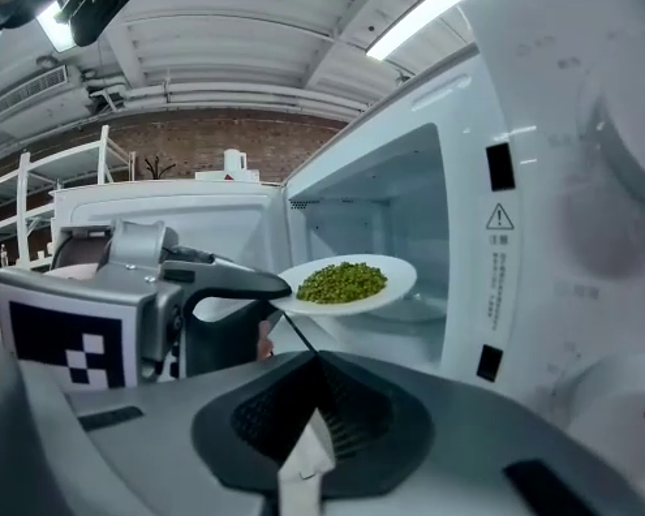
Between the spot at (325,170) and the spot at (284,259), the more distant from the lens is the spot at (284,259).
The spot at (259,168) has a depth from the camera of 197.5cm.
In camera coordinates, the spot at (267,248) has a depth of 32.4cm.
